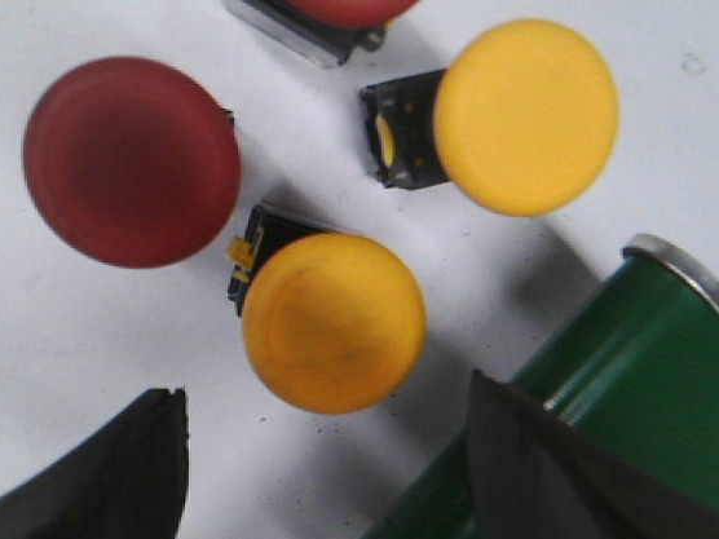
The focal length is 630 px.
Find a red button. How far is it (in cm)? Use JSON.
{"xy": [132, 155], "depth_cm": 11.4}
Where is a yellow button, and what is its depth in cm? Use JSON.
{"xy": [525, 104], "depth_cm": 12.6}
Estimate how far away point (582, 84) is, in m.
0.127
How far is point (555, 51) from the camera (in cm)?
12.5
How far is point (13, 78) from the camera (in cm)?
17.7
